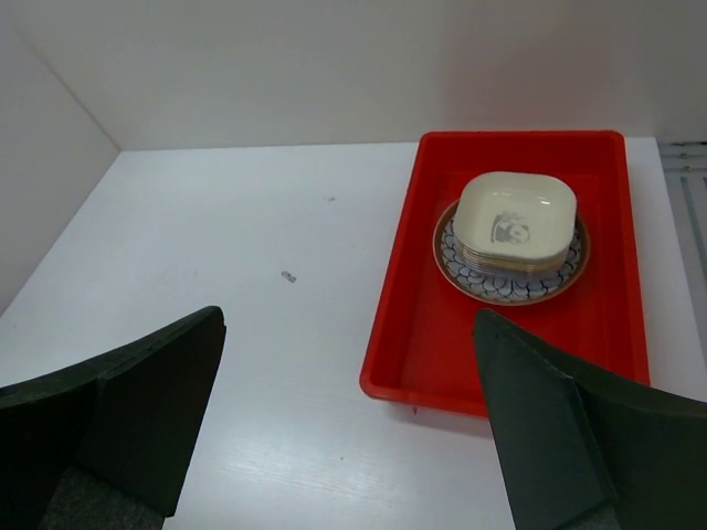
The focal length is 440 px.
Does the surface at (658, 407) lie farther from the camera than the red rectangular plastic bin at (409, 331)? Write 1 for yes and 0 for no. 0
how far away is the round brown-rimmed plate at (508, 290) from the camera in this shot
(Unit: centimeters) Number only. 55.4
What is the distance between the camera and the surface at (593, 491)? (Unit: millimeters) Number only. 71
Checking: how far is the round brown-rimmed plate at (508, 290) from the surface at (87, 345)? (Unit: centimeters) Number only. 65.9
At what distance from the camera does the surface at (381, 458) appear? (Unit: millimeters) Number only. 508
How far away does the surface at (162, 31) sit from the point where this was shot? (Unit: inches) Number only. 28.4
